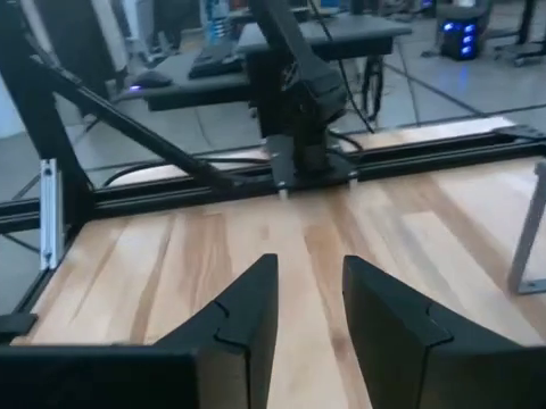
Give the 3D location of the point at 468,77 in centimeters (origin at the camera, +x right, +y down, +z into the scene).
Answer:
(218.3, -141.9, 412.1)

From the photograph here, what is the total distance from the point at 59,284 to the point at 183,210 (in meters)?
0.20

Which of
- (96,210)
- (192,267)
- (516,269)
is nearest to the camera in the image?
(516,269)

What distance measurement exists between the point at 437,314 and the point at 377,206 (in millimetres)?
465

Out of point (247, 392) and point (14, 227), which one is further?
point (14, 227)

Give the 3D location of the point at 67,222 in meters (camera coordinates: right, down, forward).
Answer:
(-0.321, 0.028, 0.579)

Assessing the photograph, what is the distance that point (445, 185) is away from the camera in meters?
0.55

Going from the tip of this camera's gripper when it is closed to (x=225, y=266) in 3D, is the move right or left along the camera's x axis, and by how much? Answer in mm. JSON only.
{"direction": "left", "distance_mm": 68}

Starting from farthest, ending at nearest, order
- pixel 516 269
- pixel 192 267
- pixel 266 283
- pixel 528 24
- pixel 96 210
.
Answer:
pixel 528 24, pixel 96 210, pixel 192 267, pixel 516 269, pixel 266 283

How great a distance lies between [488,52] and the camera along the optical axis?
493.3 centimetres

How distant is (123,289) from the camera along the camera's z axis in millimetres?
436

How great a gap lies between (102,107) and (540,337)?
59.8 centimetres

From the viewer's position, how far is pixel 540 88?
3.56 m

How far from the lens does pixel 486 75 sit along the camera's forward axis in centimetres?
411.8

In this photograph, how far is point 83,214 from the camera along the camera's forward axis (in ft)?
1.94

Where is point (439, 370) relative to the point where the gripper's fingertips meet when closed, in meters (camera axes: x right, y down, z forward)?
(0.014, 0.006, -0.054)

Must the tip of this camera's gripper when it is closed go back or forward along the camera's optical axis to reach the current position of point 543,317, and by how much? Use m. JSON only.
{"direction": "forward", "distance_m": 0.221}

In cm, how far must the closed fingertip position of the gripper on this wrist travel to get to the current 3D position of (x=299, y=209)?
43.1

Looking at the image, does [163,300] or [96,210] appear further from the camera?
[96,210]

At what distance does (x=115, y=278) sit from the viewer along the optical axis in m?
0.46

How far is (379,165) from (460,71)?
180.33 inches

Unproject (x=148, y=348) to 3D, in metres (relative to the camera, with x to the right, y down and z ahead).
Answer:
(-0.012, 0.014, 0.036)

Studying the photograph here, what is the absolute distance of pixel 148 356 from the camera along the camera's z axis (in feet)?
0.12

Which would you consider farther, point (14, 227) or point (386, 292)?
point (14, 227)

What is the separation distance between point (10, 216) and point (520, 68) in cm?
510.0

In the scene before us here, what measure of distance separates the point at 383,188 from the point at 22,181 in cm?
318.5

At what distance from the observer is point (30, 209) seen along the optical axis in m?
0.63
